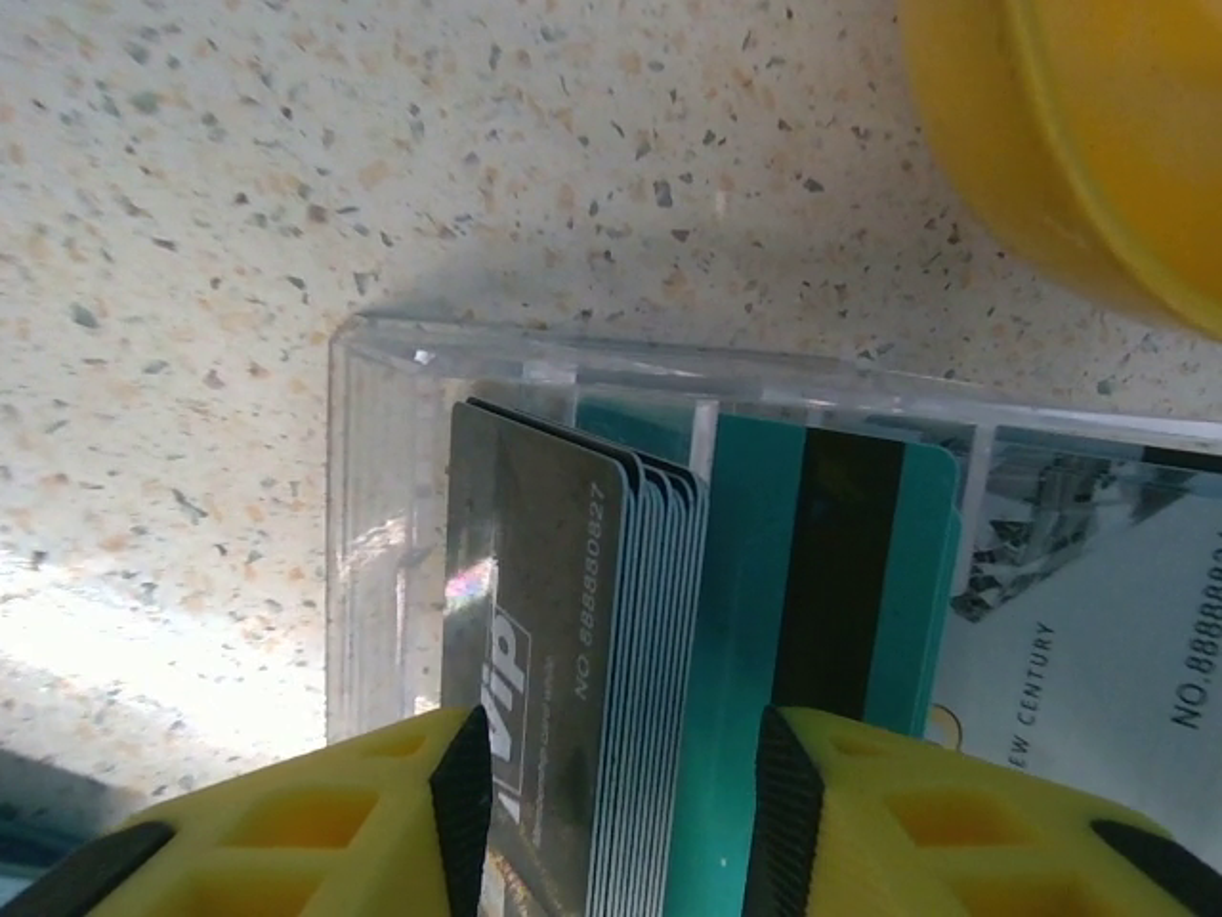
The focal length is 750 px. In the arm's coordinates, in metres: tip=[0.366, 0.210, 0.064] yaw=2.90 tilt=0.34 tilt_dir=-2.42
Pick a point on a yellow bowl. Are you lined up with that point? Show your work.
Yellow bowl: at (1096, 123)
Going straight down, the gripper lands at: (624, 744)
Gap right in the picture ≈ 0.099 m
Gap up in the picture ≈ 0.087 m
Picture right, in the arm's axes = (cos(yaw), sin(yaw)) = (cos(2.90), sin(2.90)) = (-0.971, 0.239)
Picture up, in the arm's axes = (-sin(yaw), cos(yaw)) = (-0.239, -0.971)
Move = gap right × picture right + gap up × picture up = 0.099 × (-0.971, 0.239) + 0.087 × (-0.239, -0.971) = (-0.117, -0.061) m
New position = tip + move = (0.366, 0.210) + (-0.117, -0.061) = (0.249, 0.149) m
Distance to move = √((-0.117)² + (-0.061)²) = 0.132 m
Lined up (within 0.02 m)? 0.132 ≥ 0.02, so no
